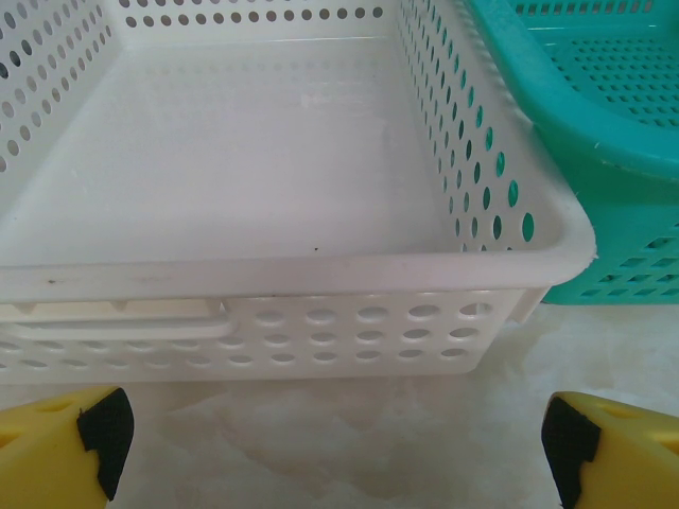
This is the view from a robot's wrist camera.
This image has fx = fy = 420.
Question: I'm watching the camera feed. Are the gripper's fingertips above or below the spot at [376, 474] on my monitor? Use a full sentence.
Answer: The gripper's fingertips appear above the spot at [376, 474] in the shot.

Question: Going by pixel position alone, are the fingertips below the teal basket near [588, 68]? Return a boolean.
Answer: True.

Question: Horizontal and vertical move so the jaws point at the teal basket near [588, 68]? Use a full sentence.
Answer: Lining up the fingers on the teal basket means moving them 0.191m right and 0.064m up.

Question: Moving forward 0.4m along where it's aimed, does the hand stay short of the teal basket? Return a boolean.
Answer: False

